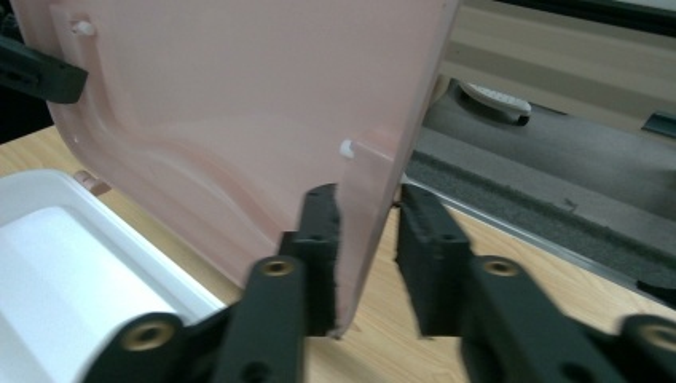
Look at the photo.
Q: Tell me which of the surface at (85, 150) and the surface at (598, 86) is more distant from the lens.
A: surface at (598, 86)
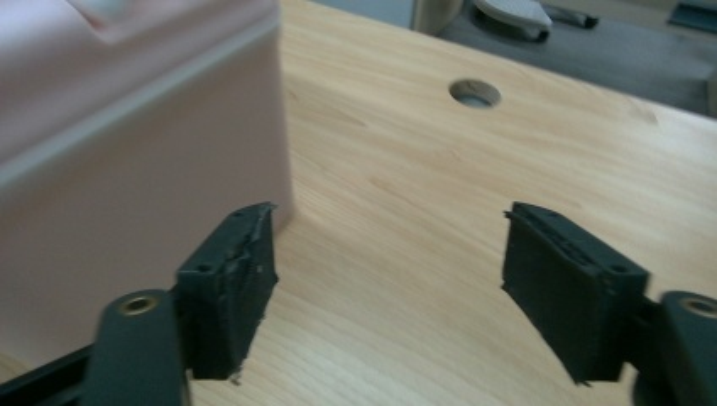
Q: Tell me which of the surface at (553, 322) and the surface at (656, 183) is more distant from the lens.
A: surface at (656, 183)
